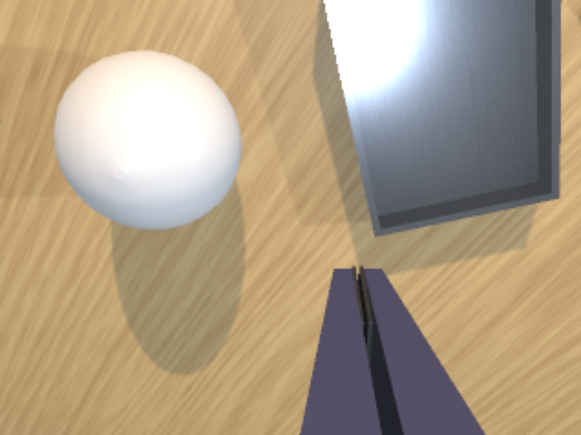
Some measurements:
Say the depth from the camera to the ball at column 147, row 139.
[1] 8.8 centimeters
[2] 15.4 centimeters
[2] 15.4 centimeters
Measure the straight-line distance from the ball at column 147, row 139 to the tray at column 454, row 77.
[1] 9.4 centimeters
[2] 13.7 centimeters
[2] 13.7 centimeters
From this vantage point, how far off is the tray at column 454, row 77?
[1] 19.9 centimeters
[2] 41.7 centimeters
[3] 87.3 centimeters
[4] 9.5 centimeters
[1] 19.9 centimeters
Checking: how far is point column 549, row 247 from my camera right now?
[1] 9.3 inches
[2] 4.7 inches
[1] 9.3 inches
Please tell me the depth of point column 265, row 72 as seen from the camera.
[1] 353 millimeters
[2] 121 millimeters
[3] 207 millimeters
[3] 207 millimeters
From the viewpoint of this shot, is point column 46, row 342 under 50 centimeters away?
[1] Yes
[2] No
[1] Yes
